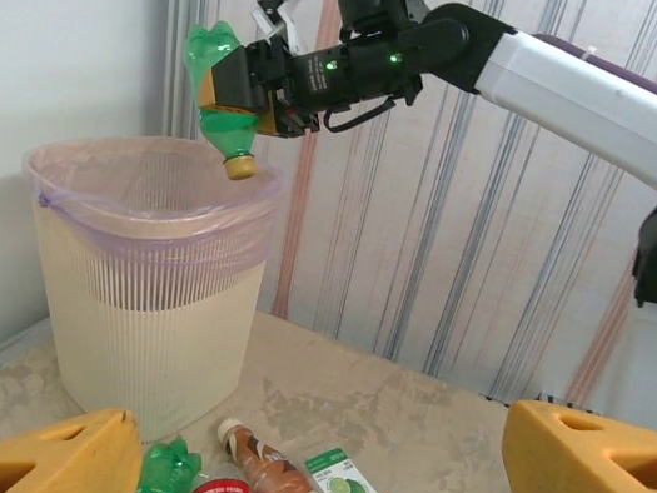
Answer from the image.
Prompt: Let me know the depth of point (30, 91). Give it in cm. A rough figure will do.
Response: 65 centimeters

Prompt: Which is closest to the camera between point (611, 240) and point (606, 469)?
Response: Point (606, 469)

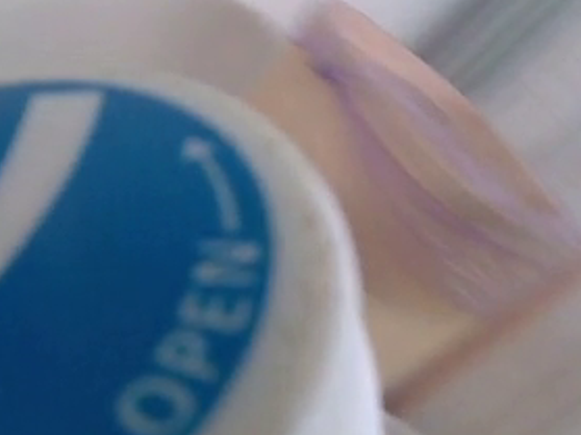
Prompt: Let me know the depth of point (350, 115). Give it in cm. A rough figure will do.
Response: 55 centimeters

Prompt: Which is closest to the camera between point (57, 23) and point (165, 400)?
Response: Point (165, 400)

